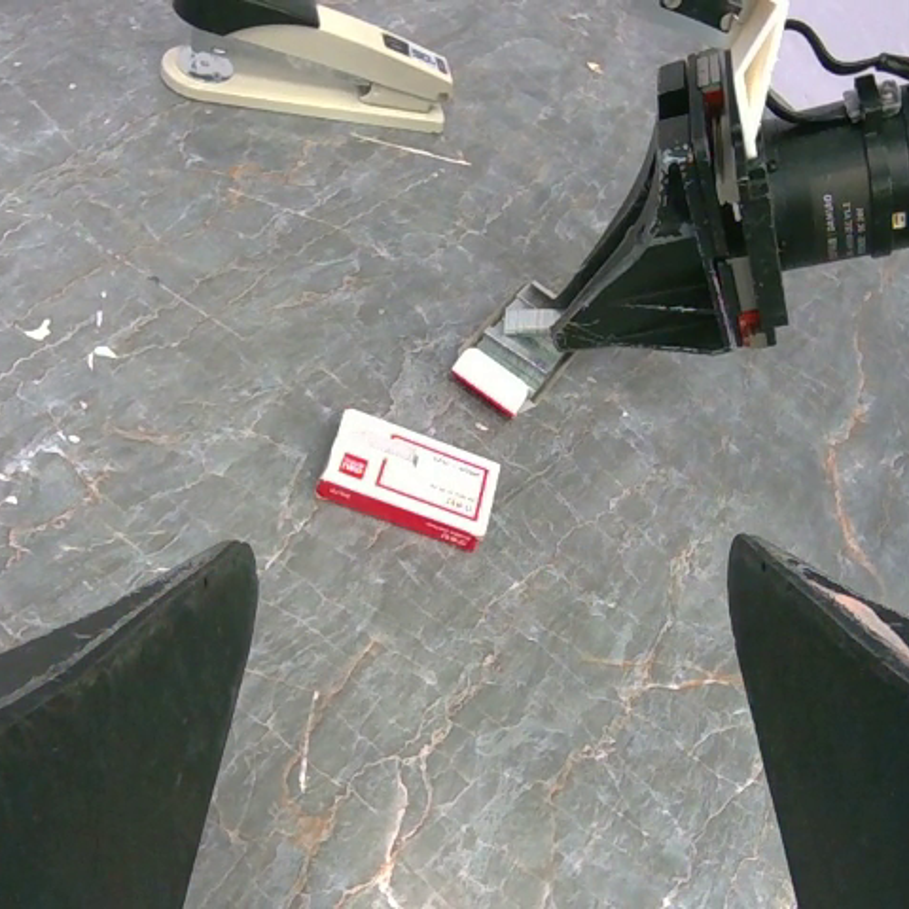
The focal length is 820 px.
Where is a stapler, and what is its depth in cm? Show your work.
Position in the image: (389, 89)
Edges: (191, 41), (452, 79)
Apparent size = √((452 - 191)² + (79 - 41)²) = 264 px
Real size ≈ 13.9 cm
Depth = focal length · real size / apparent size = 820 · 13.9 / 264 = 43.2 cm
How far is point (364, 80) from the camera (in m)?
0.446
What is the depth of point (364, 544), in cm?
32.0
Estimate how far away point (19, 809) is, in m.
0.075
